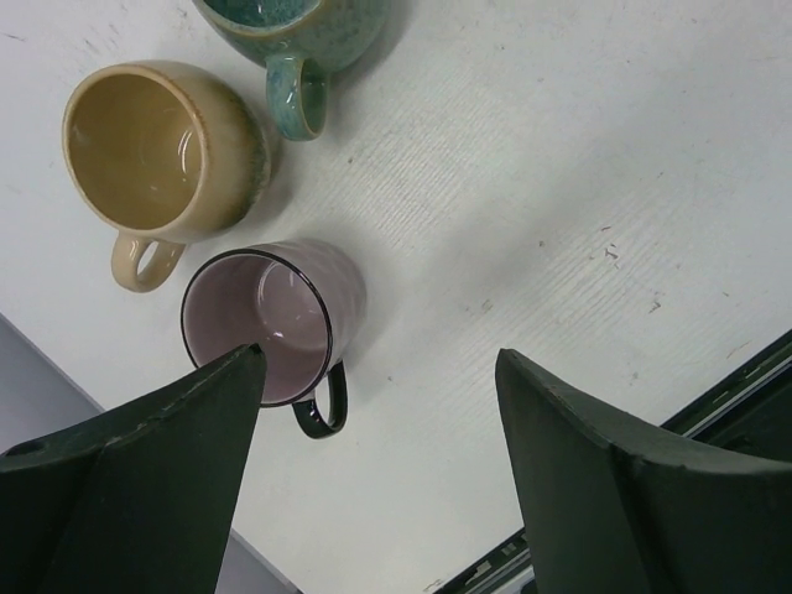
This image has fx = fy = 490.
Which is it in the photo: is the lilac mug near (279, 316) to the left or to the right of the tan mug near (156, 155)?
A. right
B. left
A.
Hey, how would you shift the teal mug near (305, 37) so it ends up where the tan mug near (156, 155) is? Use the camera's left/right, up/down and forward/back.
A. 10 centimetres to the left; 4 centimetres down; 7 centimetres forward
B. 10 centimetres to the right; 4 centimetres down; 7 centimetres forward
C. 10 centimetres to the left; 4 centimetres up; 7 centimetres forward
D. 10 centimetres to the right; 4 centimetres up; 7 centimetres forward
A.
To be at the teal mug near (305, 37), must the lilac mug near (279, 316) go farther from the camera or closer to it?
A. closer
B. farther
A.
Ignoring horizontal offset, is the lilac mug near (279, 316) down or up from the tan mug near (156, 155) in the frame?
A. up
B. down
B.
